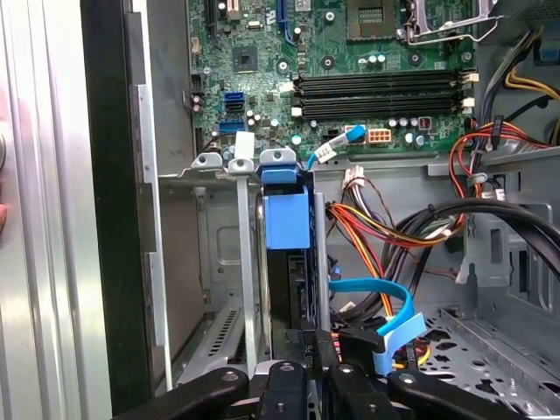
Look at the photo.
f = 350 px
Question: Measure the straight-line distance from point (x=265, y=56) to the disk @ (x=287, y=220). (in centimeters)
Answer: around 19.6 cm

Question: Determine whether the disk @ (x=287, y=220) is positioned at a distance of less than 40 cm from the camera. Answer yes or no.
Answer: yes

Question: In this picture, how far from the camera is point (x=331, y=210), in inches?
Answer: around 11.7 in

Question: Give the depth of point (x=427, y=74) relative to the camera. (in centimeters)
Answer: around 29.4 cm

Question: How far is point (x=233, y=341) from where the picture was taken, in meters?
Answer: around 0.241 m

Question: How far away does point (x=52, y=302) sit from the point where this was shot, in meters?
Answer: around 0.339 m

